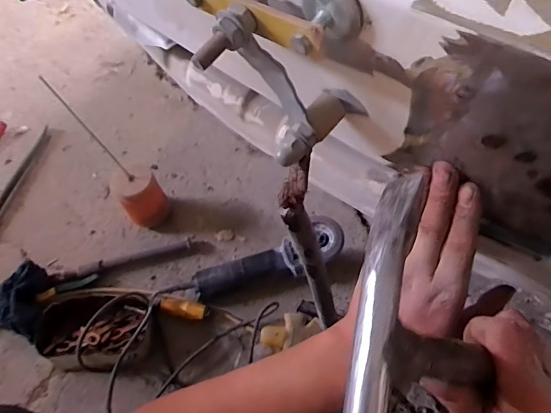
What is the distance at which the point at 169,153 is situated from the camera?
1.03m

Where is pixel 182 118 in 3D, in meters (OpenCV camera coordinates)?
(-0.229, -0.215, 1.073)

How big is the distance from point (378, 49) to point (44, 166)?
990 mm

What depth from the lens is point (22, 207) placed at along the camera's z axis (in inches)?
37.40

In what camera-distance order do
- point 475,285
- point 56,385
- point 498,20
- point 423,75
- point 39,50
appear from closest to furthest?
point 498,20 < point 423,75 < point 56,385 < point 475,285 < point 39,50

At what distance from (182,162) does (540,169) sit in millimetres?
874

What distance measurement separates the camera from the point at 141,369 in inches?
30.28

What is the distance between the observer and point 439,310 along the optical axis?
30.5cm

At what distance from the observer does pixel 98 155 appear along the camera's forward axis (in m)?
1.04

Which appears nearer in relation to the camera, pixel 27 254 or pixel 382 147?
pixel 382 147

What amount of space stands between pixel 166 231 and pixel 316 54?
29.99 inches

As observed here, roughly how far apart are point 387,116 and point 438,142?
1.32 inches

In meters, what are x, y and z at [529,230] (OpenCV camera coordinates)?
(0.158, 0.015, 0.272)

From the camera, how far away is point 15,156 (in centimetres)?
102.0

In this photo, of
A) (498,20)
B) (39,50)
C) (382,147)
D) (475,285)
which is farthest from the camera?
(39,50)

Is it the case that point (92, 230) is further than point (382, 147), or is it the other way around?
point (92, 230)

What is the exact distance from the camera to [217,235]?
911 millimetres

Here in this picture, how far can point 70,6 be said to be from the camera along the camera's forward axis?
52.19 inches

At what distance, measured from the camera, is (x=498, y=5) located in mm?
177

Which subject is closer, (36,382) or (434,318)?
(434,318)

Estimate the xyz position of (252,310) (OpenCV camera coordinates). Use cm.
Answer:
(-4.3, 19.7, 82.5)

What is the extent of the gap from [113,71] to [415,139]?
1.08 m

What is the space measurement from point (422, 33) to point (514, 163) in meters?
0.09
